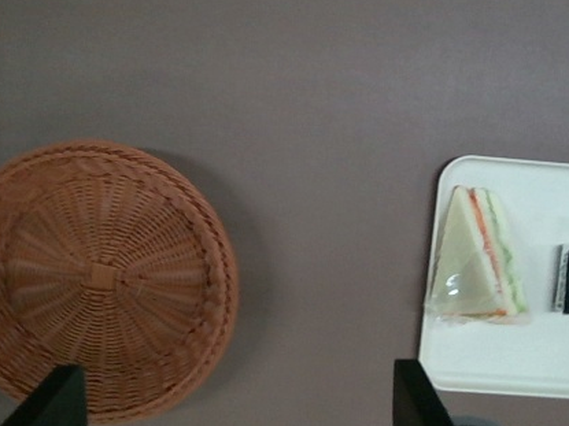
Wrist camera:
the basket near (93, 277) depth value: 578 millimetres
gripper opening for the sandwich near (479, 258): 86 millimetres
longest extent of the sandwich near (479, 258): 146 millimetres
